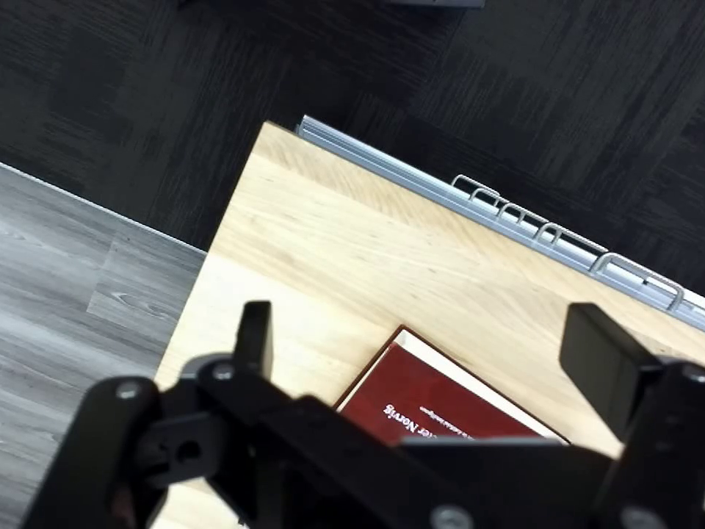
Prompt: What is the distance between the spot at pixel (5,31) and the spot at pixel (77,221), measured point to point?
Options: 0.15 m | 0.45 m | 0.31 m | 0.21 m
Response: 0.45 m

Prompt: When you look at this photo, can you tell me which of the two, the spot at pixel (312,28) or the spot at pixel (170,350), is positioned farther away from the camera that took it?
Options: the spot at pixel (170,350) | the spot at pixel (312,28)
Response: the spot at pixel (312,28)

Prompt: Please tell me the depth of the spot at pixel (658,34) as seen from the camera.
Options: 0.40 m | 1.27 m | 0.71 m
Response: 1.27 m

